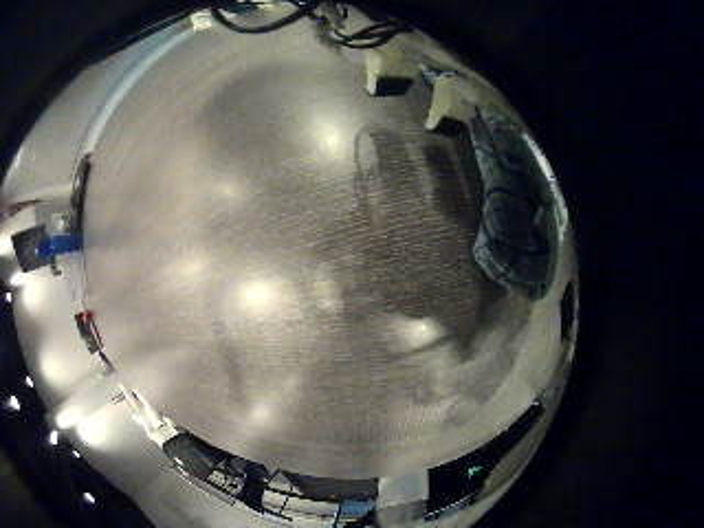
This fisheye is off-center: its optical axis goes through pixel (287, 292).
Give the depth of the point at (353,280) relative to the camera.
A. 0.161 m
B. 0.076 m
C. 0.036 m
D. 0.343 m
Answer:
B. 0.076 m
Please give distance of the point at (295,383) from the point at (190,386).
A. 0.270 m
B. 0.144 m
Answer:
B. 0.144 m
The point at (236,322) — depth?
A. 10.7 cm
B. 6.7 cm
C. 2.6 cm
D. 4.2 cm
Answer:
A. 10.7 cm
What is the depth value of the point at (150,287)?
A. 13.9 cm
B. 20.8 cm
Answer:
A. 13.9 cm
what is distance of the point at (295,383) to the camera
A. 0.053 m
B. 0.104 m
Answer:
B. 0.104 m
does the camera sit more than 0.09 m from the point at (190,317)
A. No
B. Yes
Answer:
B. Yes
